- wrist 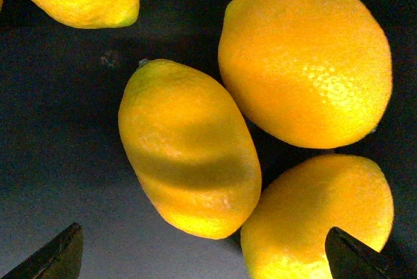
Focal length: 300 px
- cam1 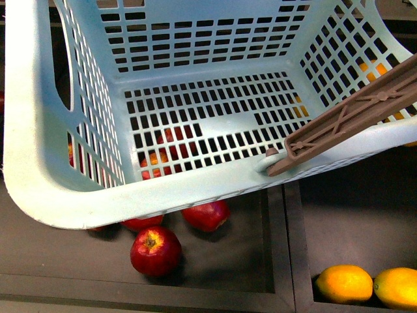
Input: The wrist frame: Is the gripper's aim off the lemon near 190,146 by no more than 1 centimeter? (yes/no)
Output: No.
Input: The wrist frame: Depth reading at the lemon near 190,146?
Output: 11.3 centimeters.
